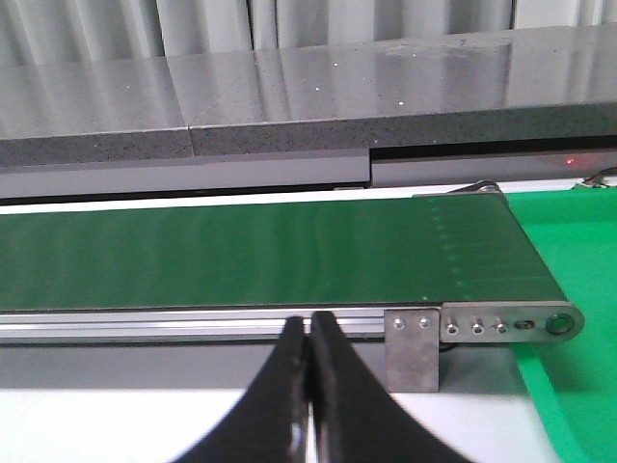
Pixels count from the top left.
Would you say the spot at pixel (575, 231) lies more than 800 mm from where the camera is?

nope

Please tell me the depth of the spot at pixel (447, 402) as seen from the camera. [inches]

12.2 in

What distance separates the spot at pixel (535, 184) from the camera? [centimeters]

57.8 cm

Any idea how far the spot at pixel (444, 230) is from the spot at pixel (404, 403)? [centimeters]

13.1 cm

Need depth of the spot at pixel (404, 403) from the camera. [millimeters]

312 mm

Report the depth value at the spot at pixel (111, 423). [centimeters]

31.6 cm

